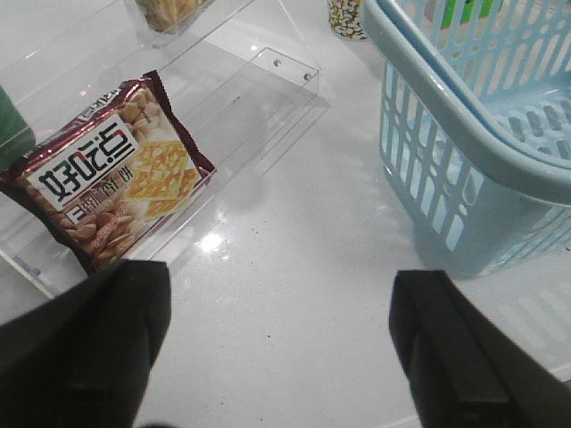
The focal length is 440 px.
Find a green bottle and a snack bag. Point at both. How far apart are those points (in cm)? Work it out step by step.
Green bottle: pixel (16, 135), depth: about 32.7 cm
Snack bag: pixel (123, 167), depth: about 35.6 cm
Gap across the image: about 7.1 cm
Depth gap = 35.6 - 32.7 = 2.9 cm
Straight-line distance = sqrt(gap across the image^2 + depth gap^2) = sqrt(7.1^2 + 2.9^2) = 7.7 cm
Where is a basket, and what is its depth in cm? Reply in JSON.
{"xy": [442, 158], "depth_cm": 30.2}
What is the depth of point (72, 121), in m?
0.338
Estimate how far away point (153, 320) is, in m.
0.097
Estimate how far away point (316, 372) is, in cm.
34.3
